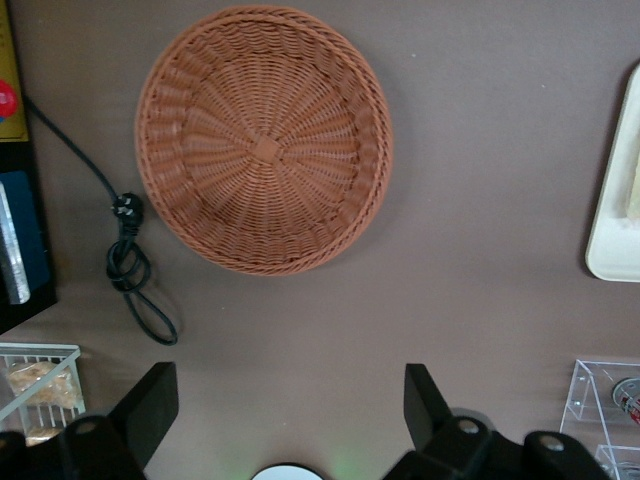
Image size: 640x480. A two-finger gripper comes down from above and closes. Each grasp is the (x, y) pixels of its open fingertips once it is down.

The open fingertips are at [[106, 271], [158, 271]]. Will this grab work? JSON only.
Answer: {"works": true}

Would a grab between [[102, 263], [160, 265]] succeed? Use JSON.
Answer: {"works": true}

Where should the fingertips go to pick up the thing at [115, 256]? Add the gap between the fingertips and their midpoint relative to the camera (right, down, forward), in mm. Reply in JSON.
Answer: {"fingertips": [[102, 251], [160, 275]], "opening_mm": 87, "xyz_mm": [-268, 26, 541]}

